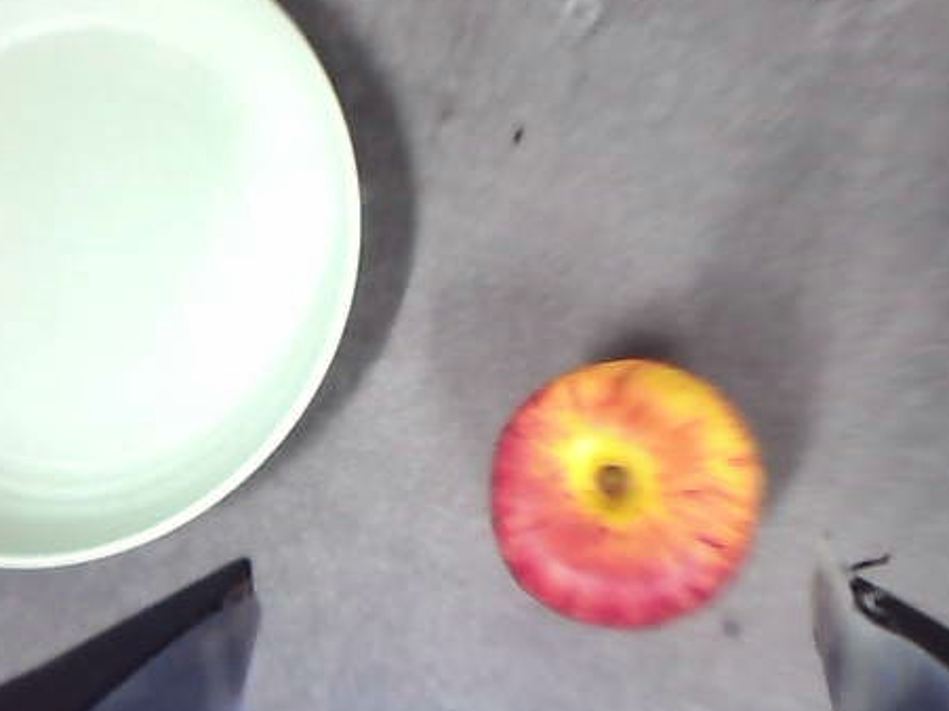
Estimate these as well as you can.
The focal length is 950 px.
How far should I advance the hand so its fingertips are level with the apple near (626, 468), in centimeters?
About 9.7 centimeters.
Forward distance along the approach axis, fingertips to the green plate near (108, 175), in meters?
About 0.202 meters.
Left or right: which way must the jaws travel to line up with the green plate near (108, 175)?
Left.
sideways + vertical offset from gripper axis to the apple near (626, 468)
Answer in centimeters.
2.1 centimeters right, 2.7 centimeters down.
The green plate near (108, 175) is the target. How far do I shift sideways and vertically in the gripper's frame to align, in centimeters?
14.1 centimeters left, 2.9 centimeters up.
